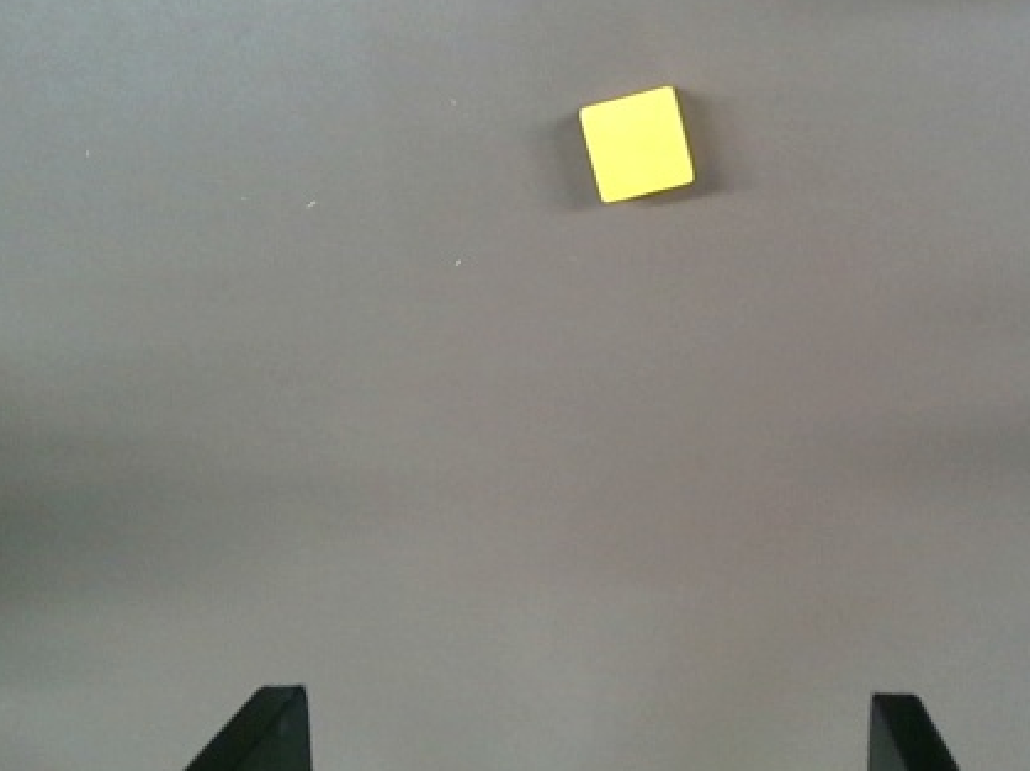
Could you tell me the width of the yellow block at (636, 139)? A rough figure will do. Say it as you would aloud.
Five centimetres.
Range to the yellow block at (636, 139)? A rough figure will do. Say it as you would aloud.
Forty-nine centimetres.
